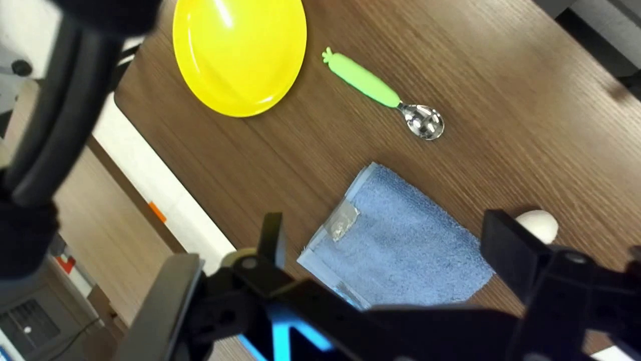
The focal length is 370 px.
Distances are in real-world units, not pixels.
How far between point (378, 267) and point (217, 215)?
24.9cm

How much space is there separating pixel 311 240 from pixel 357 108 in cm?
16.7

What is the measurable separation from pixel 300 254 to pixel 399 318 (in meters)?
0.405

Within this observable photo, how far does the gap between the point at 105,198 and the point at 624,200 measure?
2.066 ft

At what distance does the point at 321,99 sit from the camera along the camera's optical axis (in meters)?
0.426

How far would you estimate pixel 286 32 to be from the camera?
0.422 meters

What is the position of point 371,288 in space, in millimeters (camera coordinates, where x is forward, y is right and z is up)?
(435, 58, -126)

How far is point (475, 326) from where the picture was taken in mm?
92

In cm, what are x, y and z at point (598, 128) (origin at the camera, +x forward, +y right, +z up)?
(32.9, 24.7, 4.8)

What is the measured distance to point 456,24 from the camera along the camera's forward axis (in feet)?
1.165

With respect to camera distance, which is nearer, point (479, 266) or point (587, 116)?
point (587, 116)

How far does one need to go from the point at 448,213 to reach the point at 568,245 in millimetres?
113

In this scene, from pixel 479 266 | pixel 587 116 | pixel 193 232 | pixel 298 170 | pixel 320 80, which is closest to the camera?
pixel 587 116

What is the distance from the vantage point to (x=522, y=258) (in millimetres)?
135

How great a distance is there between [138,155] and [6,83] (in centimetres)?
194.6

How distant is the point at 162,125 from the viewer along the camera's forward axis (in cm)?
53.6

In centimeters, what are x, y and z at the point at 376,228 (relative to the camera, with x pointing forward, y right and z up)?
(40.6, 6.0, -5.1)

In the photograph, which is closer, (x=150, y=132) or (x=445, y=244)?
(x=445, y=244)

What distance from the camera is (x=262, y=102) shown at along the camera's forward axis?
0.454 metres

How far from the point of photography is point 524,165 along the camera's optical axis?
1.178 ft

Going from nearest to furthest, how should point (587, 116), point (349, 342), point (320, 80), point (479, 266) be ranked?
1. point (349, 342)
2. point (587, 116)
3. point (479, 266)
4. point (320, 80)

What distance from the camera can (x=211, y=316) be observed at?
0.107 metres

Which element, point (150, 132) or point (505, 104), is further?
point (150, 132)
